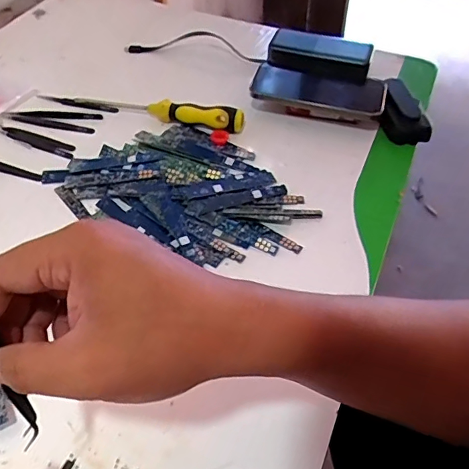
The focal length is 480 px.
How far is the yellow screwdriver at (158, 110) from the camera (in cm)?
57.4
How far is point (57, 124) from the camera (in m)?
0.581
